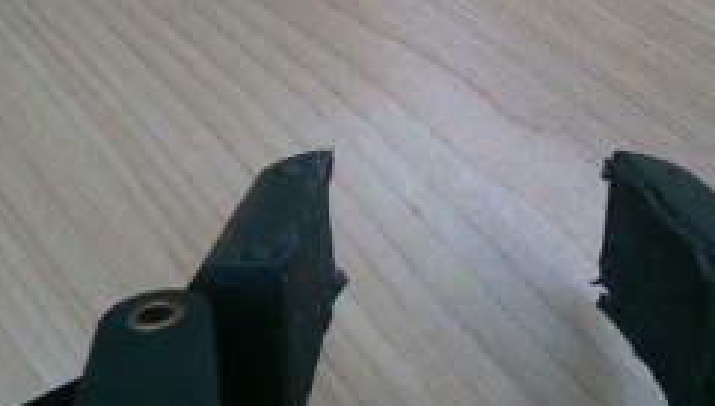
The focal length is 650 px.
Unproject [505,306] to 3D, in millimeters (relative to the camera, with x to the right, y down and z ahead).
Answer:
(31, 22, 134)

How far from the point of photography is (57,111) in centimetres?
18.0

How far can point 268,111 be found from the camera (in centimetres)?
16.5

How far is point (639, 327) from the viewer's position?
0.292 ft

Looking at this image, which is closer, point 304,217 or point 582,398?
point 304,217

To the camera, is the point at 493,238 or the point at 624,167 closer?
the point at 624,167

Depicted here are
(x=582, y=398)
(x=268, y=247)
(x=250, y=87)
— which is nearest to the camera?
(x=268, y=247)

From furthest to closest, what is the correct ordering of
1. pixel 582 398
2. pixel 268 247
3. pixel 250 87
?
pixel 250 87, pixel 582 398, pixel 268 247

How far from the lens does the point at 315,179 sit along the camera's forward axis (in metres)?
0.09

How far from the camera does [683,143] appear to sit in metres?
0.14

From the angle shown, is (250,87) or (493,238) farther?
(250,87)

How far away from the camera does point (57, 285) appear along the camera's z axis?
159mm

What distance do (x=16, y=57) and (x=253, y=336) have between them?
0.510 ft

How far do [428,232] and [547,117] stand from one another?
4.0 centimetres

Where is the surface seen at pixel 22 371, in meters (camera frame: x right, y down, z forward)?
(-0.074, 0.037, 0.152)

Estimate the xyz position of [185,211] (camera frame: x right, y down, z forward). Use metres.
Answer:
(-0.041, 0.002, 0.159)

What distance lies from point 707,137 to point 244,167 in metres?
0.11

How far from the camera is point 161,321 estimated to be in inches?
2.80

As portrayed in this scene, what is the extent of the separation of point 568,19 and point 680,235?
0.322 ft

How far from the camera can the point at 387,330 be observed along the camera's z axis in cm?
13.7

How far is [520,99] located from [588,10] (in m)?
0.03

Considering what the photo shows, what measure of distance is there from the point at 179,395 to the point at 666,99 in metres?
0.13

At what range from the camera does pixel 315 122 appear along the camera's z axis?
161mm
